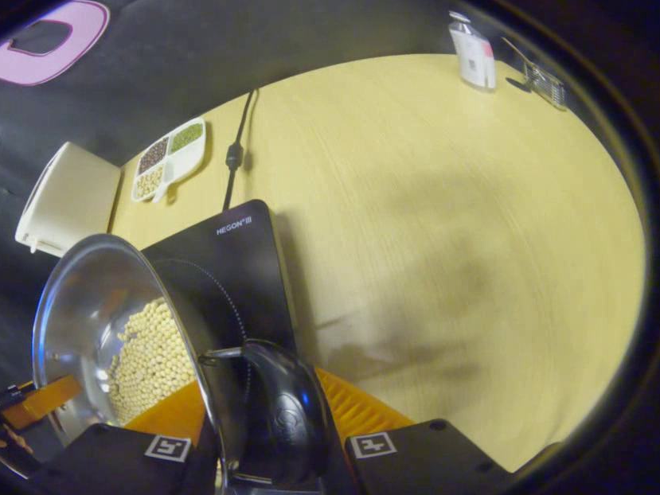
**Question:** Is the cooktop at column 232, row 251 in excess of 90 millimetres from the lens?
**Answer:** yes

**Question:** What's the distance from my viewpoint to the pot at column 89, row 308? In mm, please. No need to be exact.
**Answer:** 176 millimetres

**Question:** How much is the distance from the pot at column 89, row 308 to the cooktop at column 232, row 251? In mm, please. No need to be exact.
**Answer:** 192 millimetres

**Question:** What's the depth of pixel column 345, row 153 in this frame? In mm, please. No need to be exact.
**Answer:** 277 millimetres

**Question:** does pixel column 181, row 441 sit closer to the lens than pixel column 257, row 200 does
**Answer:** yes

**Question:** Depth estimate for pixel column 456, row 346, please. In mm, please. No need to be exact.
**Answer:** 181 millimetres

